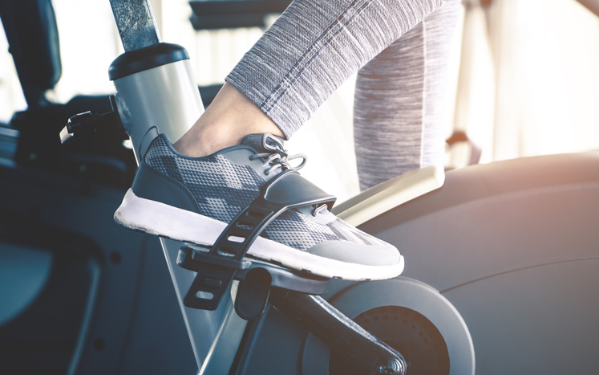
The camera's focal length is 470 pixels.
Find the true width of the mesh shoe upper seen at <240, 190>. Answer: It's about 78 mm across.
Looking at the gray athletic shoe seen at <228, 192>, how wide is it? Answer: It's about 106 mm across.
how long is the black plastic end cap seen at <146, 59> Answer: Best guess, 79 mm.
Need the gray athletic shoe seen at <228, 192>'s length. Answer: Maybe 244 mm.
